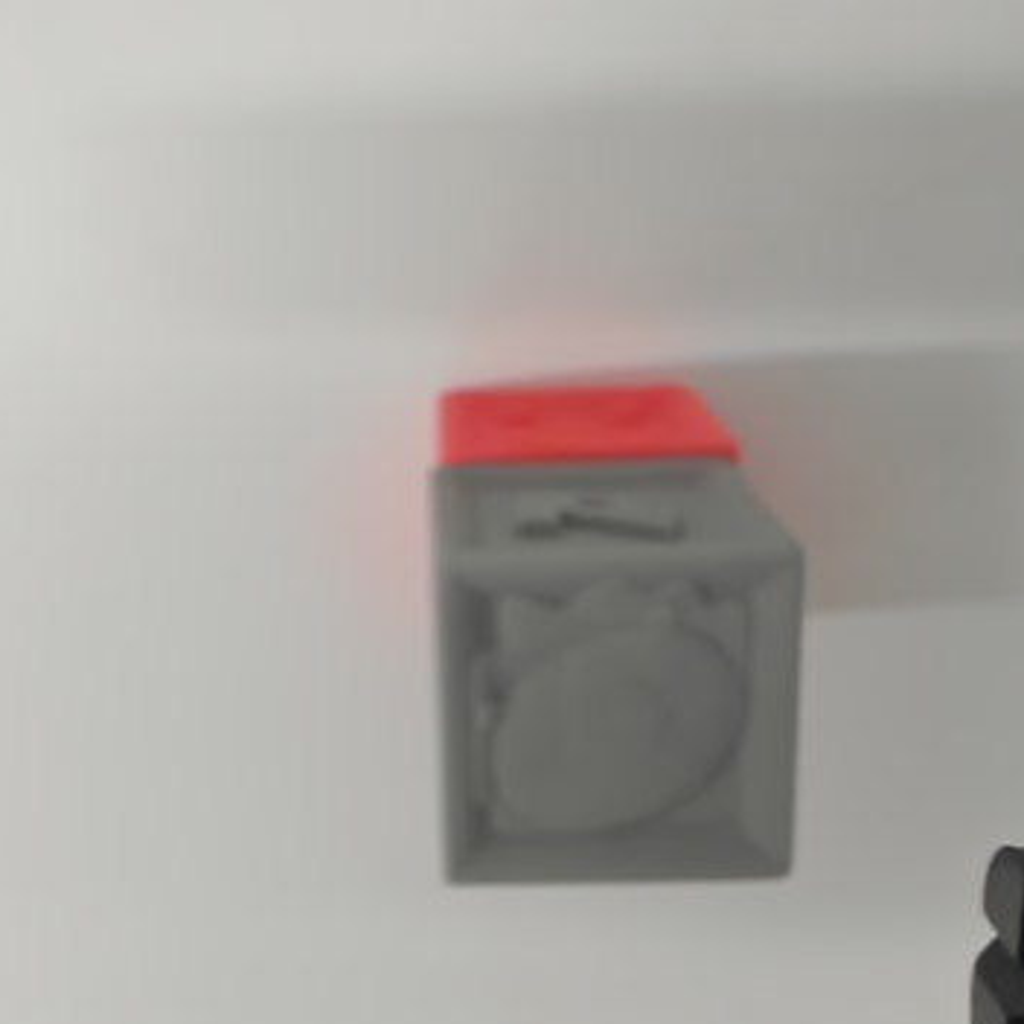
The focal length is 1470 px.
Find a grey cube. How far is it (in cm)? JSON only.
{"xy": [621, 600], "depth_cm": 21.9}
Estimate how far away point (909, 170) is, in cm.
30.3
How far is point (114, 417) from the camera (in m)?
0.315
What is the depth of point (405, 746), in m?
0.337
